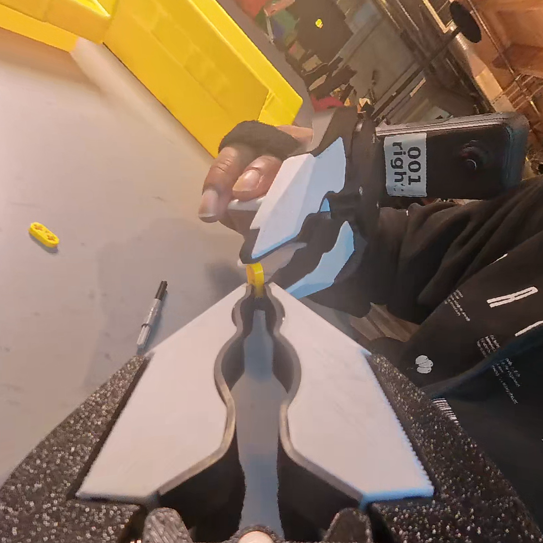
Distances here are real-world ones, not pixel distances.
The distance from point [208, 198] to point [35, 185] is 11.6cm.
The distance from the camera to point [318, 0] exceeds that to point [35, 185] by 449.7cm.
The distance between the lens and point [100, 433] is 7.0cm.
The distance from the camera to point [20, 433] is 12.9cm.
